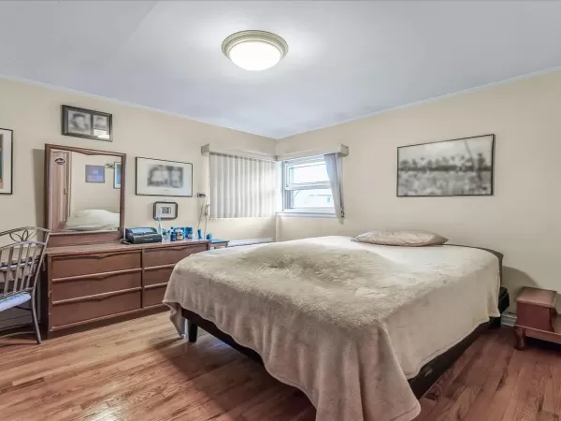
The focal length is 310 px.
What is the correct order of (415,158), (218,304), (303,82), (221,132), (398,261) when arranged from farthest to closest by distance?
(221,132) > (415,158) > (303,82) > (398,261) > (218,304)

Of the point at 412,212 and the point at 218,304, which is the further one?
the point at 412,212

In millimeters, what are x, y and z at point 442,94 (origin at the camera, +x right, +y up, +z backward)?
(1687, 1210, -3319)

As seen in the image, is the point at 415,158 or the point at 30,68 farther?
the point at 415,158

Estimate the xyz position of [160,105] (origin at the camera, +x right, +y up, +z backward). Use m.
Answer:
(-1.39, 1.21, -3.45)

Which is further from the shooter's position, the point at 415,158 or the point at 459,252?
the point at 415,158

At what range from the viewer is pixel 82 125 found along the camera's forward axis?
3032 mm

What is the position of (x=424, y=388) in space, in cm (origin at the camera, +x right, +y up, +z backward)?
(71, -88, -156)

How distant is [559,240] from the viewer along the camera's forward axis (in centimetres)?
275

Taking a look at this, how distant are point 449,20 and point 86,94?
10.6ft

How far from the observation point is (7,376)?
1.89m

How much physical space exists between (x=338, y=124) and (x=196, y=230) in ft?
7.93

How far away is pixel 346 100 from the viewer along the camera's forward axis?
341 centimetres

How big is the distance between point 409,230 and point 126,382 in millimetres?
2912

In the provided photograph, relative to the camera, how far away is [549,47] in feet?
7.83

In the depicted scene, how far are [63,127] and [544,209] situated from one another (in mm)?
4527

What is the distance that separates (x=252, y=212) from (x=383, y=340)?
358 centimetres

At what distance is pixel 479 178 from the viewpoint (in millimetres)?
3123

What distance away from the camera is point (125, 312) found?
290cm

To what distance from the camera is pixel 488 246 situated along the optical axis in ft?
10.2

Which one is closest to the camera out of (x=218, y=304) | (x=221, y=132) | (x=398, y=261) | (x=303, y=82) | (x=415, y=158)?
(x=218, y=304)

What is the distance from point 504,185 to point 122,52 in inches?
138

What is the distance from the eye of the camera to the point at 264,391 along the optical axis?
1868 millimetres
